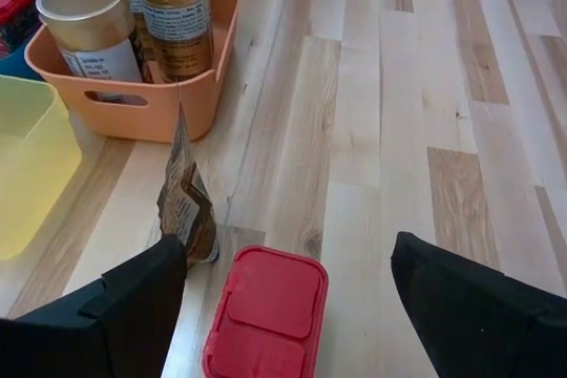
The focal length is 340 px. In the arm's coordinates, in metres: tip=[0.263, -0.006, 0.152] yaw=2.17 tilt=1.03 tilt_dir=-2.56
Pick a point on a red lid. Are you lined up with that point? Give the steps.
Red lid: at (265, 326)
Going straight down, the gripper lands at: (275, 313)
Gap right in the picture: about -0.004 m
Gap up in the picture: about -0.004 m
Picture right, in the arm's axes = (cos(yaw), sin(yaw)) = (cos(2.17), sin(2.17)) = (-0.564, 0.826)
Picture up, in the arm's axes = (-sin(yaw), cos(yaw)) = (-0.826, -0.564)
Move = gap right * picture right + gap up * picture up = -0.004 * (-0.564, 0.826) + (-0.004) * (-0.826, -0.564) = (0.006, -0.001) m
Goal = tip + move = (0.263, -0.006) + (0.006, -0.001) = (0.269, -0.007) m
Distance to move = sqrt(0.006^2 + (-0.001)^2) = 0.006 m
Lined up (within 0.02 m)? 0.006 < 0.02, so yes
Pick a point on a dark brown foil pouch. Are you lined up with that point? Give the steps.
Dark brown foil pouch: at (185, 205)
Going straight down, the gripper lands at: (275, 313)
Gap right in the picture: about -0.052 m
Gap up in the picture: about 0.071 m
Picture right, in the arm's axes = (cos(yaw), sin(yaw)) = (cos(2.17), sin(2.17)) = (-0.564, 0.826)
Picture up, in the arm's axes = (-sin(yaw), cos(yaw)) = (-0.826, -0.564)
Move = gap right * picture right + gap up * picture up = -0.052 * (-0.564, 0.826) + 0.071 * (-0.826, -0.564) = (-0.029, -0.083) m
Goal = tip + move = (0.263, -0.006) + (-0.029, -0.083) = (0.234, -0.089) m
Distance to move = sqrt((-0.029)^2 + (-0.083)^2) = 0.088 m
Lined up (within 0.02 m)? 0.088 >= 0.02, so no
